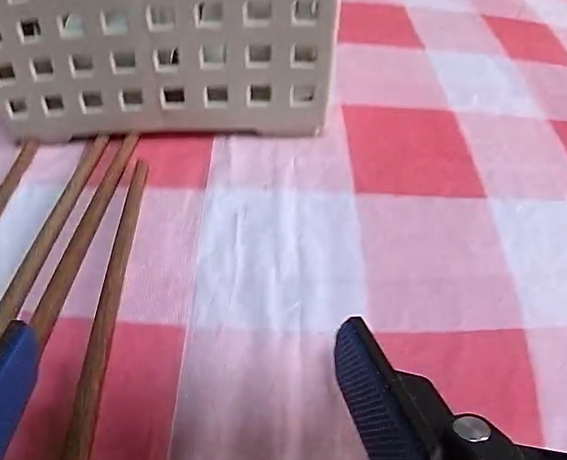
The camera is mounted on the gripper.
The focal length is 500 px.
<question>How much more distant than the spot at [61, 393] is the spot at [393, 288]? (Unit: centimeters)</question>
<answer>3.2</answer>
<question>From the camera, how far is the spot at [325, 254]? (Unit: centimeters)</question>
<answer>17.3</answer>
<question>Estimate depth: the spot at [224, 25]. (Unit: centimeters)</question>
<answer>16.6</answer>
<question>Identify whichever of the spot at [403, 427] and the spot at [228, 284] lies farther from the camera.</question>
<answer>spot at [228, 284]</answer>
